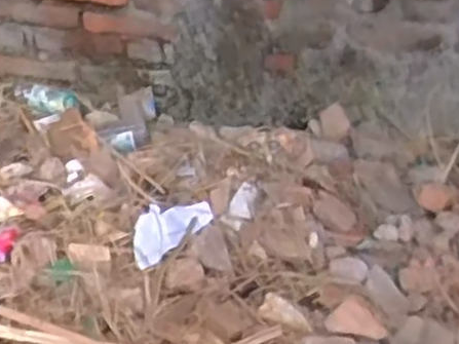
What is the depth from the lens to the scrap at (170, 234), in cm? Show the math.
Edge pixels: (135, 260), (208, 203)
Actual size across the line of sight ≈ 16.4 cm
Size in pixels = √((208 - 135)² + (260 - 203)²) = 93 px
Focal length ≈ 730 px
Depth = focal length × actual size / size in pixels = 730 × 16.4 / 93 = 128.7 cm
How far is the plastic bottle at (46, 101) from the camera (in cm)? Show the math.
Edge pixels: (16, 96), (77, 96)
Actual size across the line of sight ≈ 12.9 cm
Size in pixels = 77 - 16 = 61 px
Depth = focal length × actual size / size in pixels = 730 × 12.9 / 61 = 154.4 cm
